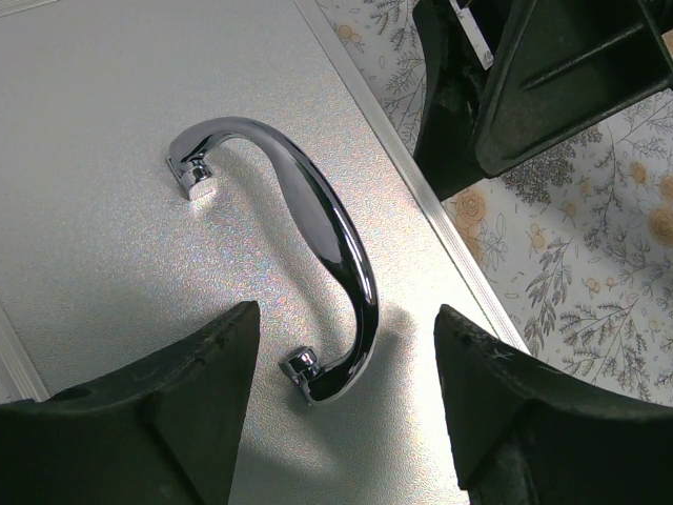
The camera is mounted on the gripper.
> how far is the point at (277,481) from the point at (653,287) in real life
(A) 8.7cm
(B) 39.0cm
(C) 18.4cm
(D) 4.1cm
(B)
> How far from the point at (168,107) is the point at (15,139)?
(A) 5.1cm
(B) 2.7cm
(A)
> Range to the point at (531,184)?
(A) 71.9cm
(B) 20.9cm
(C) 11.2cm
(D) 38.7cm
(D)
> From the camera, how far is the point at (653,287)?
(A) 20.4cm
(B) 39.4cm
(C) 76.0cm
(B)
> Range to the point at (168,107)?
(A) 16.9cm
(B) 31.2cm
(A)
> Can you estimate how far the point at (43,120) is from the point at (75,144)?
1.4cm
